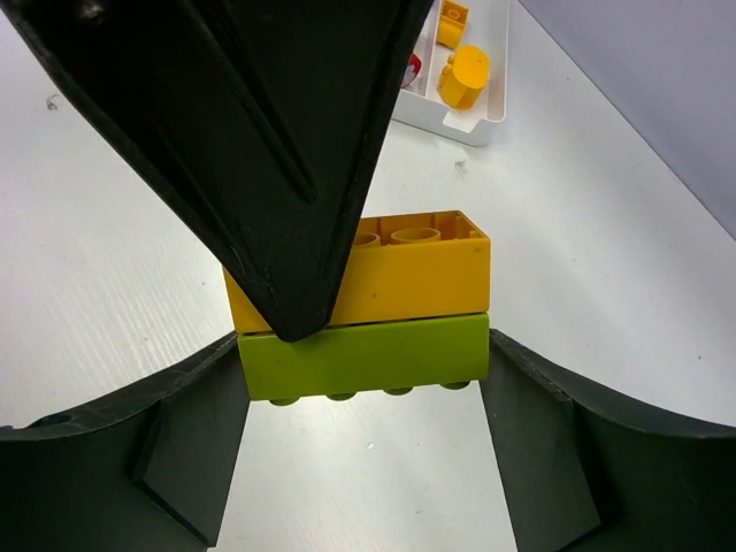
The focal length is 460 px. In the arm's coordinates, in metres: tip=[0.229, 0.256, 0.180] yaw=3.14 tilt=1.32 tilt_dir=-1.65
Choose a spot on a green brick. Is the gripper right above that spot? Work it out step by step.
Green brick: pixel (362, 358)
Where the gripper would land: (364, 337)
Offset right in the picture ≈ -0.007 m
Offset up in the picture ≈ -0.014 m
Picture right, in the arm's axes = (cos(yaw), sin(yaw)) = (cos(3.14), sin(3.14)) = (-1.000, 0.002)
Picture up, in the arm's axes = (-sin(yaw), cos(yaw)) = (-0.002, -1.000)
Move = offset right × picture right + offset up × picture up = -0.007 × (-1.000, 0.002) + (-0.014) × (-0.002, -1.000) = (0.007, 0.014) m
New position = tip + move = (0.229, 0.256) + (0.007, 0.014) = (0.236, 0.270) m
Distance to move = √(0.007² + 0.014²) = 0.016 m
Lined up (within 0.02 m)? 0.016 < 0.02, so yes
